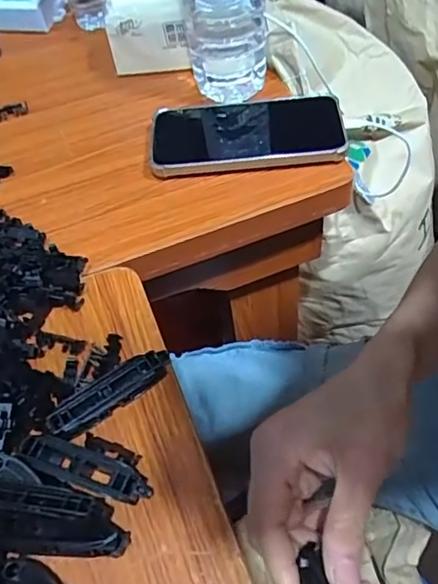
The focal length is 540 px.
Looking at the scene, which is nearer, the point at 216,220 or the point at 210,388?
the point at 216,220

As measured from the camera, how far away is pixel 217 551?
0.293 meters

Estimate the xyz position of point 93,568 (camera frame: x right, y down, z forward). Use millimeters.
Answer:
(-66, 147, 294)

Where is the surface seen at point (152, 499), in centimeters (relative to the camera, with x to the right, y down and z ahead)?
(-3.7, 11.8, 31.1)

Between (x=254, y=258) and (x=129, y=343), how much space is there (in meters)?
0.177

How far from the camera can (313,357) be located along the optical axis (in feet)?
1.704

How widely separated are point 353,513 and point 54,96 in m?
0.493

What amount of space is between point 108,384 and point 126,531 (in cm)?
8.5

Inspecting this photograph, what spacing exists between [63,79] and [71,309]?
0.307m

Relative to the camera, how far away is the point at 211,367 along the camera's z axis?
550mm

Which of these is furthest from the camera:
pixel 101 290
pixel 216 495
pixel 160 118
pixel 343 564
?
pixel 160 118

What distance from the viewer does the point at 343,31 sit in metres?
0.735

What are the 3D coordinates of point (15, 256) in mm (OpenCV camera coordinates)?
(-146, -26, 401)

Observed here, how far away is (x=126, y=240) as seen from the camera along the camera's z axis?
0.434 meters

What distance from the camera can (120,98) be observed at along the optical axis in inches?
21.39

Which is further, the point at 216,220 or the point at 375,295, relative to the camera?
the point at 375,295

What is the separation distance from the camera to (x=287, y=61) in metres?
0.531

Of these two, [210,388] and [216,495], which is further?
[210,388]

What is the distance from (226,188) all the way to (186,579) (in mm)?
294

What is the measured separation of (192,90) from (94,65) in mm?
113

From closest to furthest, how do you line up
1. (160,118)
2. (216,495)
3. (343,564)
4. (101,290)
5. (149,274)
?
(343,564) < (216,495) < (101,290) < (149,274) < (160,118)

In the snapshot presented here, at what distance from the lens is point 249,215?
1.434 feet

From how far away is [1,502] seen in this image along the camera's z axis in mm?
280
